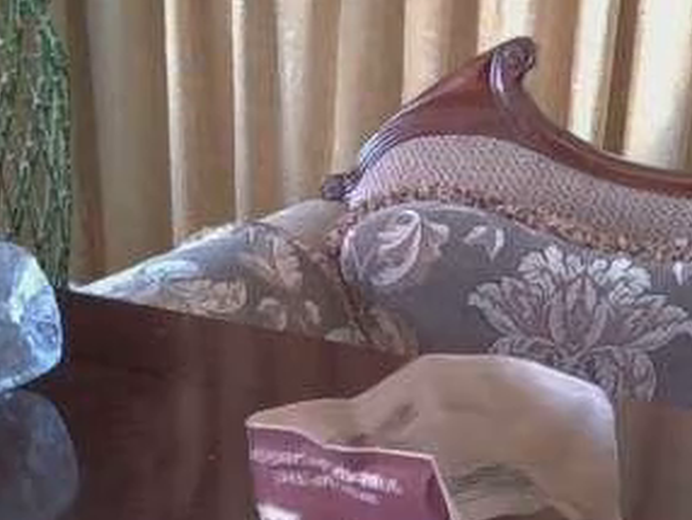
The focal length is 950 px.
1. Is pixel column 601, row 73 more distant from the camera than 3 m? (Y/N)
N.
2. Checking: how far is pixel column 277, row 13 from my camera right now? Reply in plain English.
Looks like 2.39 m.
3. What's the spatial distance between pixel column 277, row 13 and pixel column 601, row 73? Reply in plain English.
Around 0.81 m.
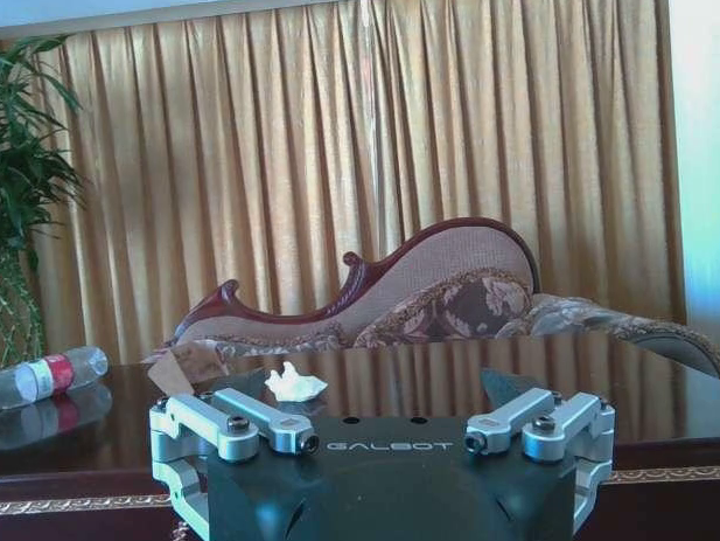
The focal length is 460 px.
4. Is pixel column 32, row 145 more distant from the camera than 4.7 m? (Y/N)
N.
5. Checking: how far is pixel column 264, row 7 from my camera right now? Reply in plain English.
Looks like 2.52 m.
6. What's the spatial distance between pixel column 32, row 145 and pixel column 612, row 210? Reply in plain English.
Around 2.95 m.
